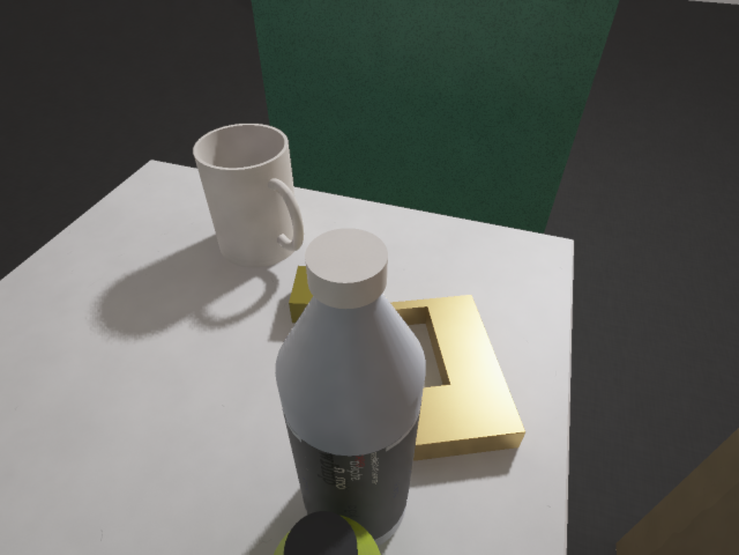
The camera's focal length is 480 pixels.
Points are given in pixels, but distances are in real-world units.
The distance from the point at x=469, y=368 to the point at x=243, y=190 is 24 centimeters.
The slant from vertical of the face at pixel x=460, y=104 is 0°.
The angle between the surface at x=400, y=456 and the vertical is 0°.
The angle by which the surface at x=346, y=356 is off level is 64°.
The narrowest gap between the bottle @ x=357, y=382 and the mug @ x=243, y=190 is 18 centimeters.
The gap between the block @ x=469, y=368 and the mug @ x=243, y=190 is 9 centimeters.
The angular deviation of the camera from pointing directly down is 46°.
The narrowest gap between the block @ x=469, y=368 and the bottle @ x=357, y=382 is 1 centimeter.
